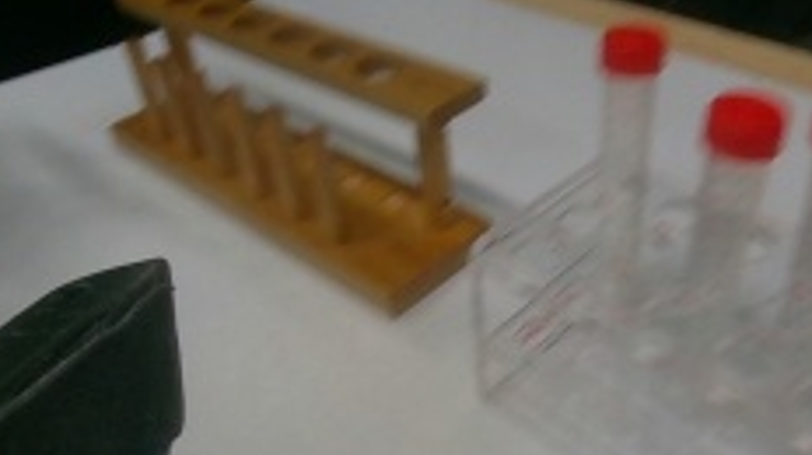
### Next, the distance between the red cap at pixel <747, 113> and the wooden tube rack at pixel <376, 229>.
1) 20 cm 2) 14 cm
1

### How much distance separates the camera from the wooden tube rack?
1) 77 cm 2) 35 cm
2

### What does the red cap at pixel <747, 113> measure across? Use centimeters. No need to be exact.
2 cm

